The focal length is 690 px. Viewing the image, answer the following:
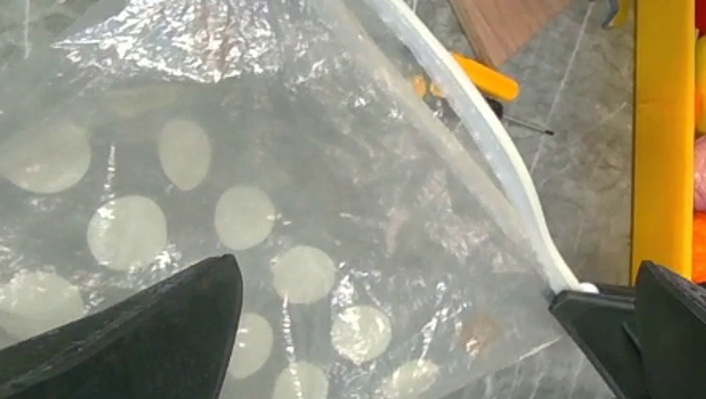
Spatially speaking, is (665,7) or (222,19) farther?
(665,7)

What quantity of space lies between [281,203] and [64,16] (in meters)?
0.132

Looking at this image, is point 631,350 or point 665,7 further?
point 665,7

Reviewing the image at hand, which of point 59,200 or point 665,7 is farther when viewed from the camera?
point 665,7

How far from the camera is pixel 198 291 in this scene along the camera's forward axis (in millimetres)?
133

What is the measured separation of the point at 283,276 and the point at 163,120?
98mm

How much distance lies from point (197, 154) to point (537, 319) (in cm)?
19.5

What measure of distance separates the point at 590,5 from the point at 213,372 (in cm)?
53.0

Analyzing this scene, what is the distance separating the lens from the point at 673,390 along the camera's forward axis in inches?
4.50

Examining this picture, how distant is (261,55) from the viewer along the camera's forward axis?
362mm

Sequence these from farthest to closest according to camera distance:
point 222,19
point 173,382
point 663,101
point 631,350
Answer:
1. point 663,101
2. point 222,19
3. point 631,350
4. point 173,382

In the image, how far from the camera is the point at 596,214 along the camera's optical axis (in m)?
0.566

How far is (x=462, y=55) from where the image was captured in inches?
18.91

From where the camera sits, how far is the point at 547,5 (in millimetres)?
516

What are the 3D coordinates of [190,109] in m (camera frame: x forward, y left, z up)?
(0.357, 0.078, 0.045)

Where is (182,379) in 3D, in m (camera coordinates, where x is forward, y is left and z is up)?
(0.126, 0.029, -0.031)

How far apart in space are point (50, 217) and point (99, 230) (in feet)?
0.068

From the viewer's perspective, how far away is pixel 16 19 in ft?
1.062

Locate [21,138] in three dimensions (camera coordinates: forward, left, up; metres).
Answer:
(0.322, 0.141, 0.027)

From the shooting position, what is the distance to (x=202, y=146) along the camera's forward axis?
358mm

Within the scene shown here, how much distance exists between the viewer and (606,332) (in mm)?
321

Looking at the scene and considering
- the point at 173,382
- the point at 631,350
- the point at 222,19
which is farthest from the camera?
the point at 222,19

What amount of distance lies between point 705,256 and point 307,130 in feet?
1.323
